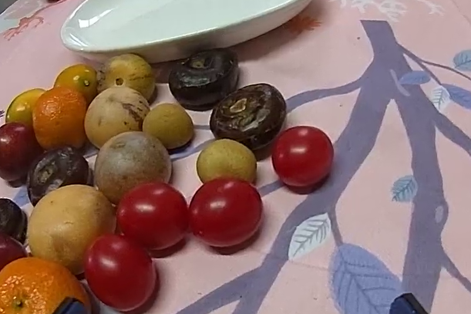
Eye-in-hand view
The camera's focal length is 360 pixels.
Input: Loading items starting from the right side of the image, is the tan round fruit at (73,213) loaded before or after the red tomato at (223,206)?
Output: after
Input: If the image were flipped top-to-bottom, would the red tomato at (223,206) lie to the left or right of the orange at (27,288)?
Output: right
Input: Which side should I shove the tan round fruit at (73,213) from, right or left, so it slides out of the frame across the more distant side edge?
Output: left
